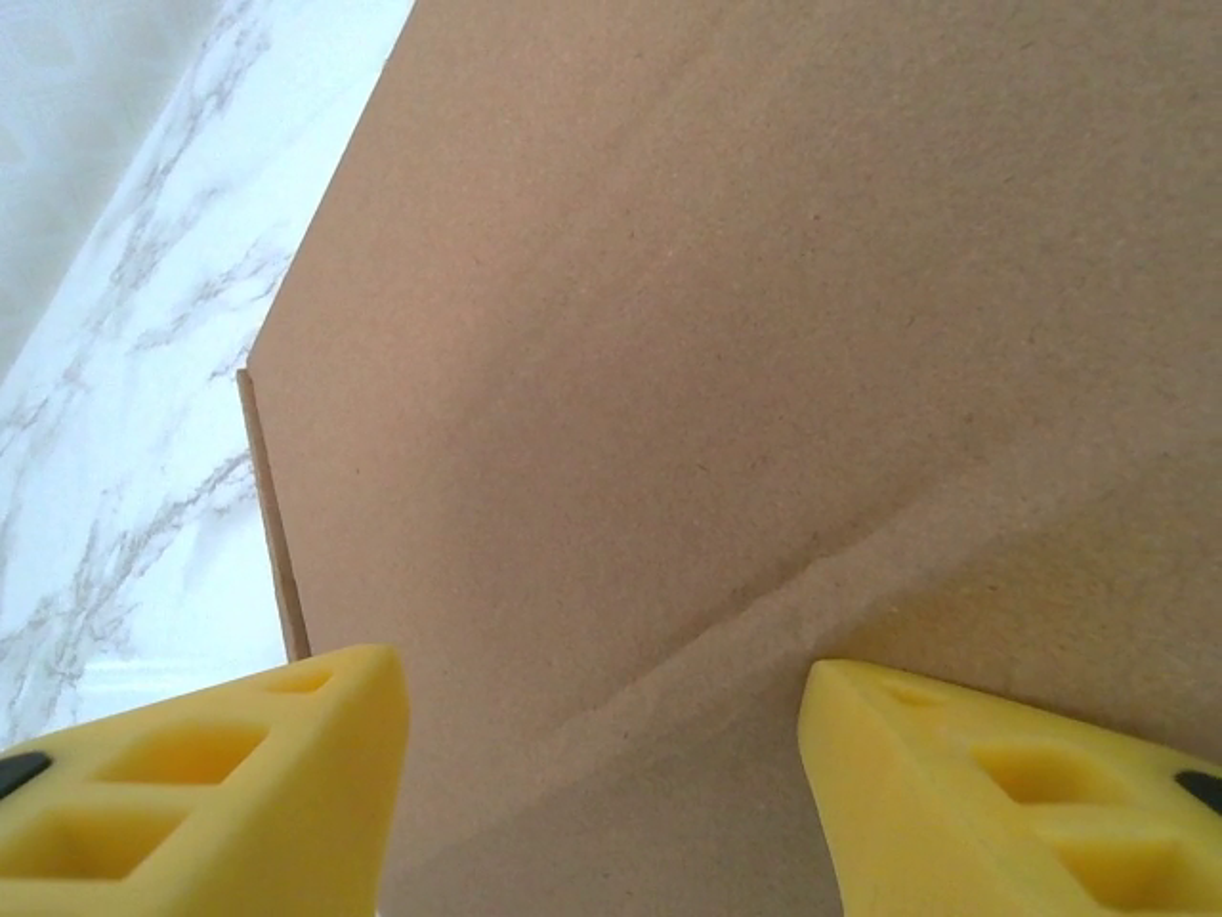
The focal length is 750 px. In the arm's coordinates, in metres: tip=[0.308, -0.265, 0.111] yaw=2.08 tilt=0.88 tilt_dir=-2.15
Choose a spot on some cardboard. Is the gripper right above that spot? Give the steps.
Cardboard: pixel (715, 344)
Going straight down, the gripper lands at: (674, 682)
Offset right in the image ~ 0.011 m
Offset up in the image ~ 0.048 m
Image right, in the arm's axes = (cos(yaw), sin(yaw)) = (cos(2.08), sin(2.08)) = (-0.487, 0.873)
Image up, in the arm's axes = (-sin(yaw), cos(yaw)) = (-0.873, -0.487)
Move = offset right * image right + offset up * image up = 0.011 * (-0.487, 0.873) + 0.048 * (-0.873, -0.487) = (-0.047, -0.014) m
New position = tip + move = (0.308, -0.265) + (-0.047, -0.014) = (0.261, -0.279) m
Distance to move = sqrt((-0.047)**2 + (-0.014)**2) = 0.049 m
Lined up (within 0.02 m)? 0.049 >= 0.02, so no
